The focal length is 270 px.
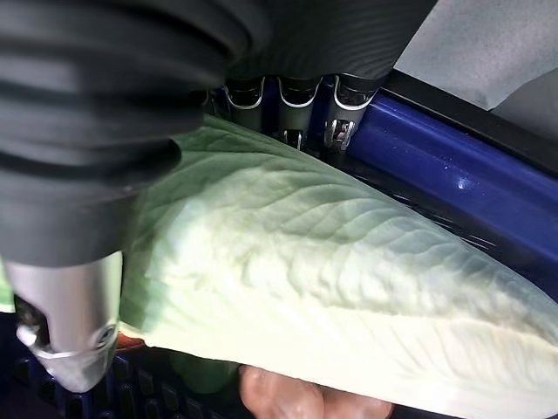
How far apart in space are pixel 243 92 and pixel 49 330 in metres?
0.091

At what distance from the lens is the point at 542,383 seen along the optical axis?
0.099 metres

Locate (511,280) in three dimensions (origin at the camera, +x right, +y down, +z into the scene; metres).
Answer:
(0.086, 0.021, 0.097)

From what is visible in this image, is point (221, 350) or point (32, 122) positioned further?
point (221, 350)

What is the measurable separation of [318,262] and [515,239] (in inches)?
4.97

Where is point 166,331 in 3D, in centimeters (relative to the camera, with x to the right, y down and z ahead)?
(-3.2, 3.5, 8.9)

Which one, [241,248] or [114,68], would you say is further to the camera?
[241,248]

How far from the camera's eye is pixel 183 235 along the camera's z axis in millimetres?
84

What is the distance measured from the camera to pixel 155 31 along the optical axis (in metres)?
0.042

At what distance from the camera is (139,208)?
0.213 ft

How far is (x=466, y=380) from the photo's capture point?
0.320 ft

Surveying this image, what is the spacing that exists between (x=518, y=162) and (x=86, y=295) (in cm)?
16.6

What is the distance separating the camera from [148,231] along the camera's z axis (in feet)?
0.284

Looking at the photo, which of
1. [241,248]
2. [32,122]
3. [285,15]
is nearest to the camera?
[32,122]

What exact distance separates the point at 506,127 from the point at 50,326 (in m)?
0.174

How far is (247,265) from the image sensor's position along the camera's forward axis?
0.083m

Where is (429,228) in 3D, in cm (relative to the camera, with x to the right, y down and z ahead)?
(5.5, 0.2, 9.3)

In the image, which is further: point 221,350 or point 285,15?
point 221,350

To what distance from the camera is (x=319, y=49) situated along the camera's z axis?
81 mm

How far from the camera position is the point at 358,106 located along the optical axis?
0.106 metres

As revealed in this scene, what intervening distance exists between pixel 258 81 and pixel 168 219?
2.28 inches

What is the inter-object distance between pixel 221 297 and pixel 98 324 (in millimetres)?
33

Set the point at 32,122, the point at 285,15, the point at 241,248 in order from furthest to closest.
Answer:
the point at 241,248 → the point at 285,15 → the point at 32,122
